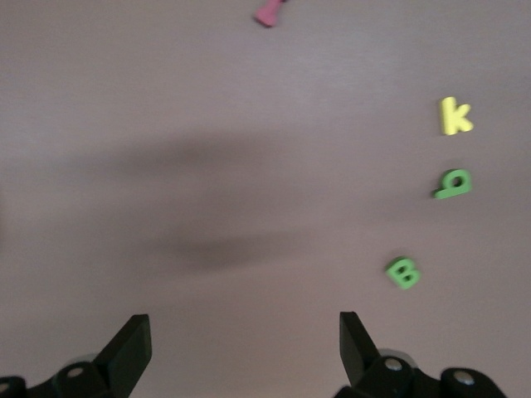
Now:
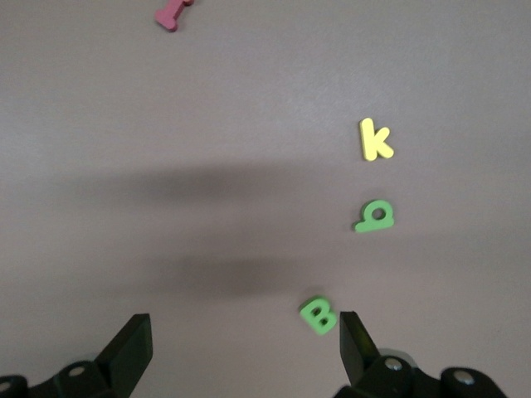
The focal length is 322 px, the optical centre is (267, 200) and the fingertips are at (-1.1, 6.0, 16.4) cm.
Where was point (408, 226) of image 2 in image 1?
[486, 191]
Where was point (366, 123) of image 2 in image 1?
[447, 101]
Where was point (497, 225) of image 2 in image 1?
out of view
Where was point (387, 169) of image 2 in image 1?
[467, 141]
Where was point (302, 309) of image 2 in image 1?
[388, 269]
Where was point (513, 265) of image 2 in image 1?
out of view
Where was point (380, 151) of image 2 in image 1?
[460, 125]
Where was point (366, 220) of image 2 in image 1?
[445, 188]
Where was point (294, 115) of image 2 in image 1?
[377, 97]
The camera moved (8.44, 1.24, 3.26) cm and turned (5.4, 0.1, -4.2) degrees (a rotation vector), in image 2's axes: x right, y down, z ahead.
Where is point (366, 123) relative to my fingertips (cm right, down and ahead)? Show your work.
Match in image 1: (447, 101)
Lens distortion: small
Without the rotation = (447, 101) rotated by (-5.4, -0.1, 4.2) degrees = (448, 146)
Disparity in x = 448 - 366 = 82 px
Pixels from centre = 448 - 267 = 181 px
Depth = (focal length · move right - pixels from centre · move ahead) / disparity = (322 · 8.44 - 181 · 3.26) / 82 = (2717.68 - 590.06) / 82 = 2127.62 / 82 = 25.9 cm
Right of the camera = (x - centre x) · depth / focal length = (366 - 267) · 25.9 / 322 = 8.0 cm
Down from the camera = (y - centre y) · depth / focal length = (123 - 200) · 25.9 / 322 = -6.2 cm
Offset = (right, down, depth) - fingertips = (8.0, -6.2, 25.9) - (-1.1, 6.0, 16.4) = (9.1, -12.2, 9.5) cm
Between the fingers? no
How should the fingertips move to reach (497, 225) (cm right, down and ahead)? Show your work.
Match in image 1: out of view, so can't triangulate
Depth ≈ 27.0 cm
Right of the camera ≈ 19.6 cm
Down from the camera ≈ 2.1 cm
Offset = (right, down, depth) - fingertips = (19.6, 2.1, 27.0) - (-1.1, 6.0, 16.4) = (20.7, -3.9, 10.6) cm
Between the fingers? no
